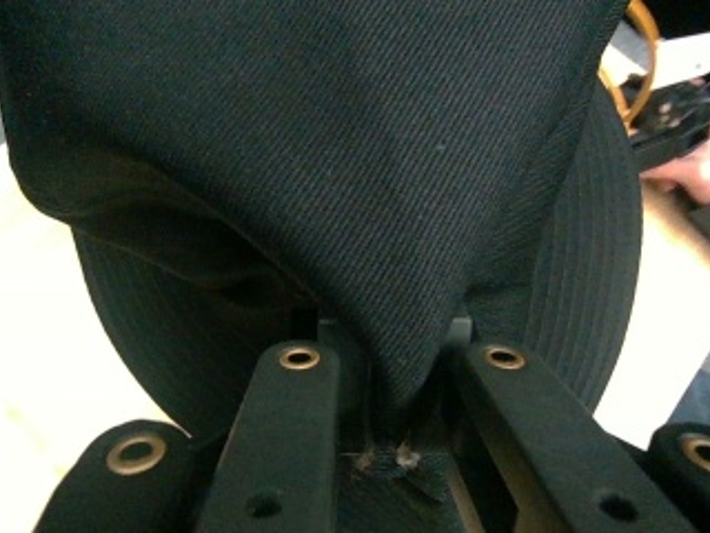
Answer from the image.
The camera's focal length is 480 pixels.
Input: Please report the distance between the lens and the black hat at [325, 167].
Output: 7.5 centimeters
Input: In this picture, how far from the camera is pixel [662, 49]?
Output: 43.5 centimeters
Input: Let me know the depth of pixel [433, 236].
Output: 7.7 centimeters
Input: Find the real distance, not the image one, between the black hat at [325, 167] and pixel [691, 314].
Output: 54.1 centimeters
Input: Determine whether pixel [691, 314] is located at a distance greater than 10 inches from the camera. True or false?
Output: true
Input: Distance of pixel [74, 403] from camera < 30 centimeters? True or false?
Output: false
